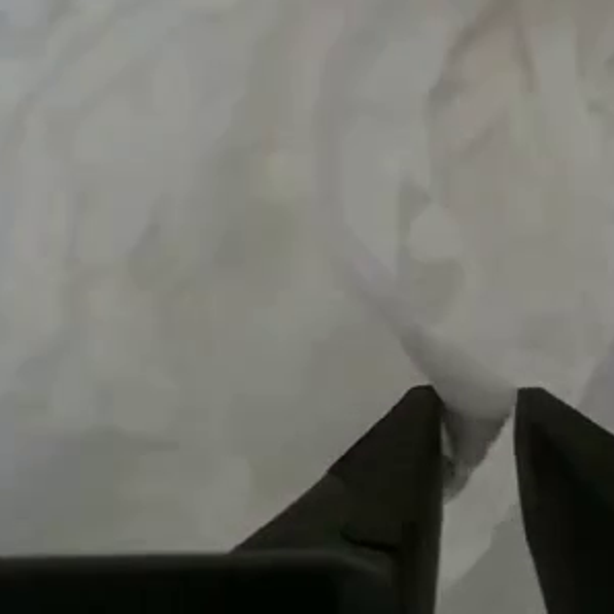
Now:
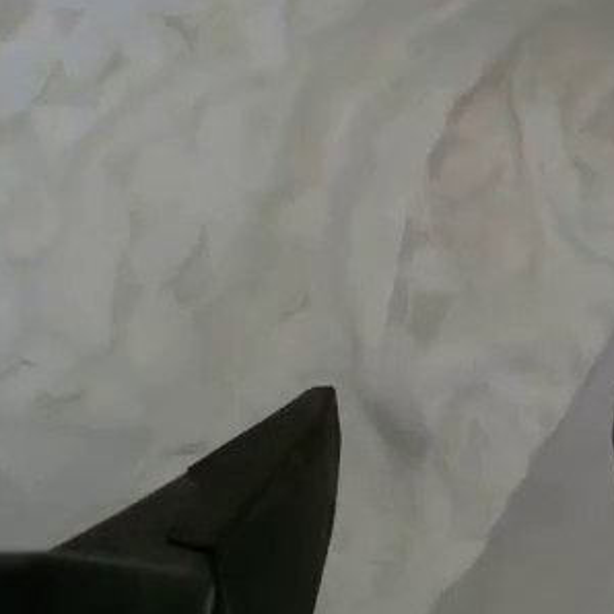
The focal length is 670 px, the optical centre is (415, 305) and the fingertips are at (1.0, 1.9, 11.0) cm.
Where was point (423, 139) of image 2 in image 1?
[419, 80]
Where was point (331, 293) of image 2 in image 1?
[326, 264]
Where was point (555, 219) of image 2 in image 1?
[574, 172]
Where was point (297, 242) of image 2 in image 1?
[280, 201]
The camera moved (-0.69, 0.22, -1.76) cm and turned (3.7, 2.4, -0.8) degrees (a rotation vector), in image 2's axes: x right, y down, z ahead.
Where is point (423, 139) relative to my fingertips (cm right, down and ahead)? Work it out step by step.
In image 1: (419, 80)
Lens distortion: small
Without the rotation = (419, 80) rotated by (-3.7, -2.4, 0.8) degrees = (394, 127)
Parallax in x = 394 - 423 = -29 px
Pixels from centre = 394 - 415 = -21 px
Depth = (focal length × move right - pixels from centre × move ahead) / parallax = (670 × (-0.69) - (-21) × (-1.76)) / (-29) = (-462.3 - 36.96) / (-29) = -499.26 / (-29) = 17.2 cm
Right of the camera = (x - centre x) × depth / focal length = (423 - 415) × 17.2 / 670 = 0.2 cm
Down from the camera = (y - centre y) × depth / focal length = (139 - 305) × 17.2 / 670 = -4.3 cm
Offset = (right, down, depth) - fingertips = (0.2, -4.3, 17.2) - (1.0, 1.9, 11.0) = (-0.8, -6.2, 6.2) cm
Is that point where the fingertips would close? no
